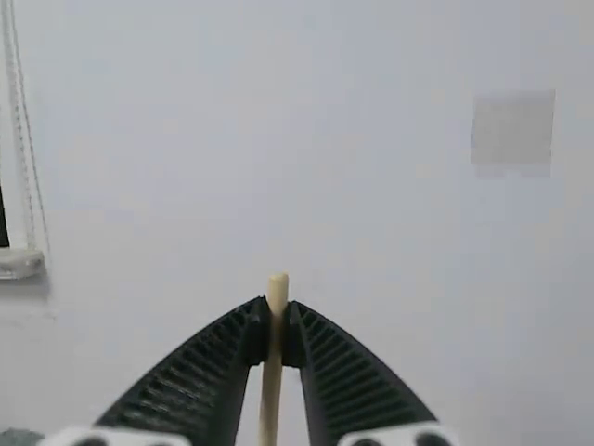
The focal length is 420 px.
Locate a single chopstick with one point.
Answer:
(275, 291)

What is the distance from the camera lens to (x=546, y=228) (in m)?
0.339

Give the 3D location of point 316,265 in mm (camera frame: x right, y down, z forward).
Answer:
(9, 40, 403)

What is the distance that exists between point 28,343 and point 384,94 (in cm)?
53.8

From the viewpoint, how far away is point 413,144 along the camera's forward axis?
0.357 m

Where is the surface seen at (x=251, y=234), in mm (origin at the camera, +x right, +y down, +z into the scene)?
(-55, 11, 420)

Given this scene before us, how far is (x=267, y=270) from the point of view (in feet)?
1.384

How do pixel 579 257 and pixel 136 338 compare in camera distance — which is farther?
pixel 136 338

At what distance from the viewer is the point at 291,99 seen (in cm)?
38.2

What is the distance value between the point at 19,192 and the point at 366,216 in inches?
16.65

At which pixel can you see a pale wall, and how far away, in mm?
[371,138], 366 mm

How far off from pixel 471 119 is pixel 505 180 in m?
0.057

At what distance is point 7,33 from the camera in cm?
47.7

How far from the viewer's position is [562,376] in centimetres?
35.5

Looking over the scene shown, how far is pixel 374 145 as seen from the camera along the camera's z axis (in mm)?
366

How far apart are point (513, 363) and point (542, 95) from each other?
224 mm

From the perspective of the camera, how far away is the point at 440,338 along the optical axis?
37.9 cm

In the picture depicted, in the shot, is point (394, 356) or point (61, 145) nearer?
point (394, 356)

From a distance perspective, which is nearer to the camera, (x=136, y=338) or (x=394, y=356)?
(x=394, y=356)
